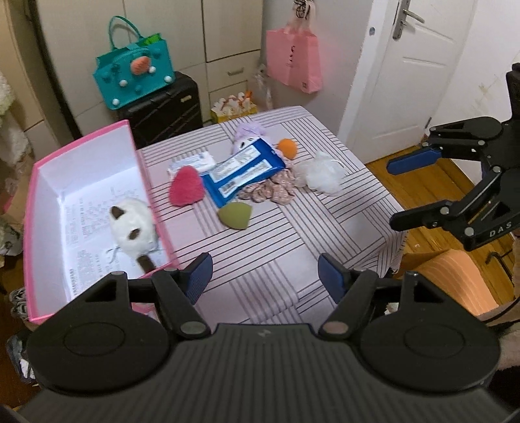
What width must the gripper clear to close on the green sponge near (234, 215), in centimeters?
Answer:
5.0 centimeters
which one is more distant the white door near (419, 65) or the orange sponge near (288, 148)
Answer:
The white door
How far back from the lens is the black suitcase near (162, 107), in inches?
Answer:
33.4 inches
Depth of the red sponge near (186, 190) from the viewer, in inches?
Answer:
14.2 inches
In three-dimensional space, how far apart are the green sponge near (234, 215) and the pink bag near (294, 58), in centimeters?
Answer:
87.2 centimeters
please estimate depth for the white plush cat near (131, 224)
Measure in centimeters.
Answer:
27.6 centimeters
